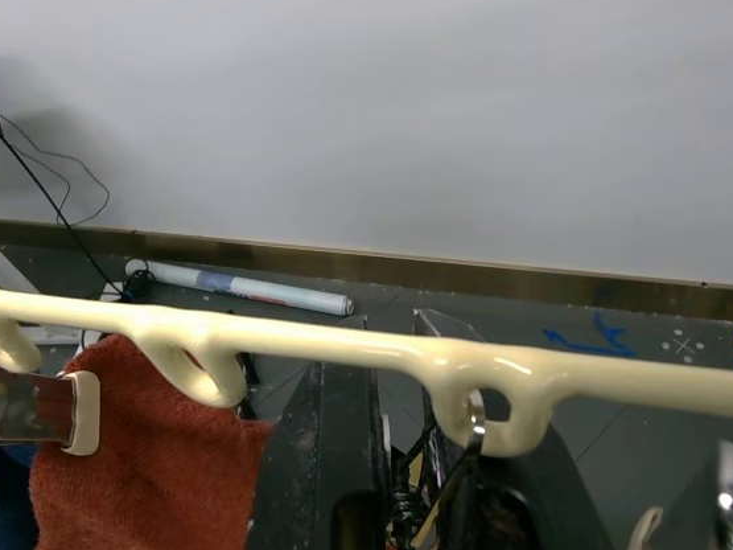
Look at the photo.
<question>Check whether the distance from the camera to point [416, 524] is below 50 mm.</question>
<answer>No.</answer>
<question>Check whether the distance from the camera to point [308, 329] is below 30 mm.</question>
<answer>No.</answer>
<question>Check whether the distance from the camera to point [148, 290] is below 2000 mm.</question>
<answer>Yes.</answer>
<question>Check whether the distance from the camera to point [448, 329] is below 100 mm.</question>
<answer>Yes.</answer>
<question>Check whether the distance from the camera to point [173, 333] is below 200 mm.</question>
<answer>Yes.</answer>
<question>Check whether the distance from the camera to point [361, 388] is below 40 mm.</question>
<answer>No.</answer>
